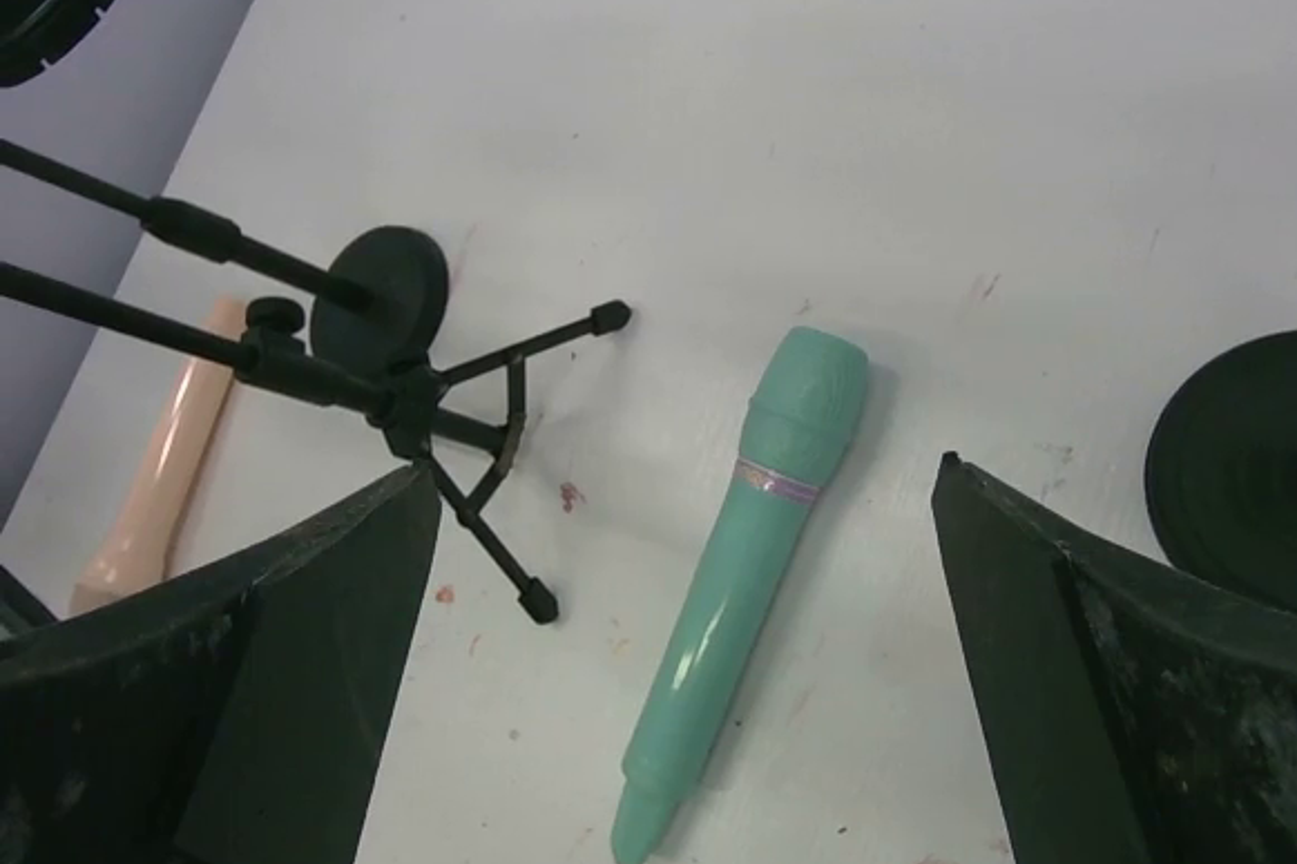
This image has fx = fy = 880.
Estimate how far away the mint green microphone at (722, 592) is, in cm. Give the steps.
Physical size ≈ 22.7 cm
Endpoints: (611, 843), (837, 337)
Size in pixels = √((837 − 611)² + (843 − 337)²) = 554 px
Depth = focal length × physical size ÷ size in pixels = 880 × 22.7 ÷ 554 = 36.1 cm
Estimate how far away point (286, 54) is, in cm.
71.3
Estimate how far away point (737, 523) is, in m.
0.36
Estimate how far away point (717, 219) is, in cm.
45.6
